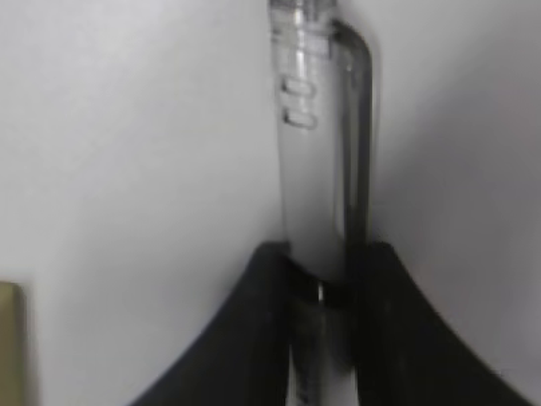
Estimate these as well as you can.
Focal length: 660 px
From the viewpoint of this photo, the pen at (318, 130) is 10.5 centimetres away.
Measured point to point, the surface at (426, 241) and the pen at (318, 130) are 2.9 centimetres apart.
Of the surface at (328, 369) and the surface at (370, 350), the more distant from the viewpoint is the surface at (328, 369).
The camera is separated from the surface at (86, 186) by 11.7 centimetres.
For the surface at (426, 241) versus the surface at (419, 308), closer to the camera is the surface at (419, 308).
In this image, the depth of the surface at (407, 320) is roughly 9.0 centimetres.
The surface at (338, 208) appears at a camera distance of 11.1 centimetres.
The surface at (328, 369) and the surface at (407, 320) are 3.4 centimetres apart.
